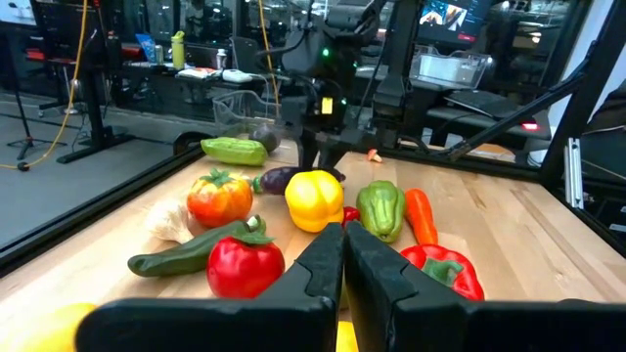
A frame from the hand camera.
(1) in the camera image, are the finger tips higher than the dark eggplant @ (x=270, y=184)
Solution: No.
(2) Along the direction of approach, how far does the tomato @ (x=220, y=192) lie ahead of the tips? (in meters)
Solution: Close to 0.265 m.
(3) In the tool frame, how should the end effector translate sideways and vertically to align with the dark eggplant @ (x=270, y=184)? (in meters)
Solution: The in-plane displacement from the gripper axis to the dark eggplant @ (x=270, y=184) amounts to 0.081 m left and 0.117 m down.
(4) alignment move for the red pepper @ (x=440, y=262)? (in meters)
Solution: Approximately 0.096 m right and 0.104 m down.
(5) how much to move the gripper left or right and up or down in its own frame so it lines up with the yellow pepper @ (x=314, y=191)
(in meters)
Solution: It's 0.013 m left and 0.098 m down in the gripper's frame.
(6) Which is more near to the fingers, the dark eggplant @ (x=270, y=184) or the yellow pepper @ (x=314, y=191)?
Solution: Should be the yellow pepper.
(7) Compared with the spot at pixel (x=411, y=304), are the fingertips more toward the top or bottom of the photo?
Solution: The fingertips are nearer the top of the photo than the spot at pixel (x=411, y=304).
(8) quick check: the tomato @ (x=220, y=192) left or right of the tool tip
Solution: Looks like left.
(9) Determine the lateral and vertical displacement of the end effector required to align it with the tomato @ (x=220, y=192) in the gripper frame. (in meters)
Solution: To line the gripper up with the tomato @ (x=220, y=192) in its own frame, it should move 0.129 m left and 0.093 m down.
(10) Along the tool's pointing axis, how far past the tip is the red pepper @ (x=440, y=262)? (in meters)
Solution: I'd say 0.134 m.
